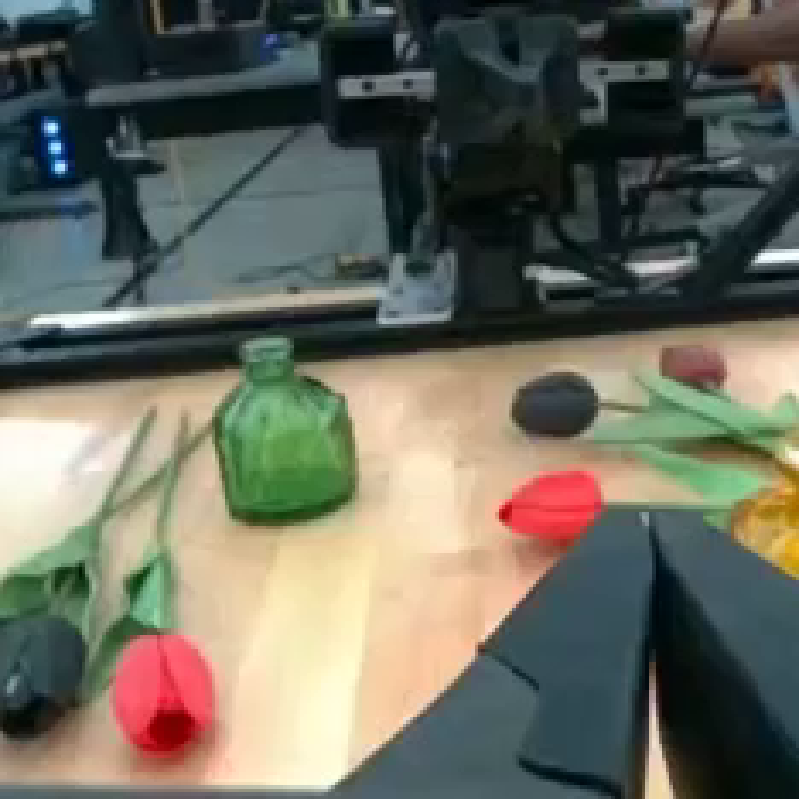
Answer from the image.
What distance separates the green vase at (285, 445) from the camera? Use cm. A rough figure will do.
The depth is 53 cm.

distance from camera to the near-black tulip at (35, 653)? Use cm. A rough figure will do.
40 cm.

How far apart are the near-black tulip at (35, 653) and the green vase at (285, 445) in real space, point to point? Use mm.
Roughly 158 mm in a straight line.

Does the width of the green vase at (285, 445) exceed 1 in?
yes

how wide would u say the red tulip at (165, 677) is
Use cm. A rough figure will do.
I'd put it at 3 cm.

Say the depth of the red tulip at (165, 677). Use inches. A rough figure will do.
Depth: 15 in.

